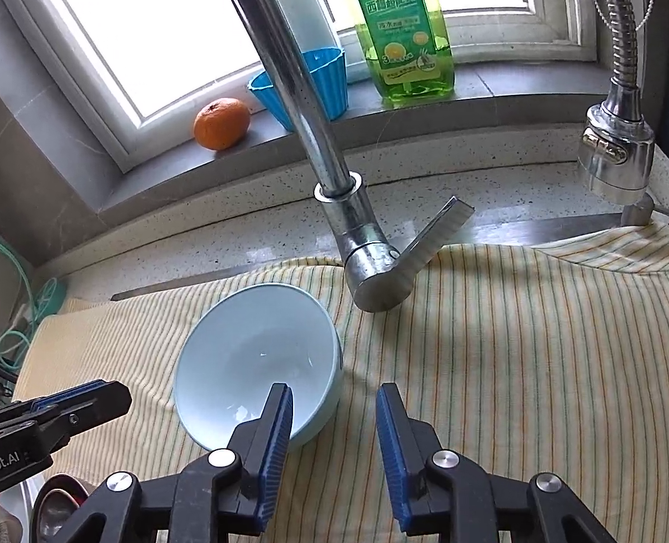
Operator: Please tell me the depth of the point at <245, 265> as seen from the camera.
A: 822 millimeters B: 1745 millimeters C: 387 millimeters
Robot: C
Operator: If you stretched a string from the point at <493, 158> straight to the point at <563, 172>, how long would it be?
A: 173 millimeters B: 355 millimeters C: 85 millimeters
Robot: C
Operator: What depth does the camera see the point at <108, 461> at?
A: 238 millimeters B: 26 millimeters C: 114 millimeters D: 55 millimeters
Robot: A
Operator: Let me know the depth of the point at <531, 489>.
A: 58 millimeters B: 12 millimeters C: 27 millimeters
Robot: A
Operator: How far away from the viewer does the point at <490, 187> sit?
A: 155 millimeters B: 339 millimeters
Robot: B
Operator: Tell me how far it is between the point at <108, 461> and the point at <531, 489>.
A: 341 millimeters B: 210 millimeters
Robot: A
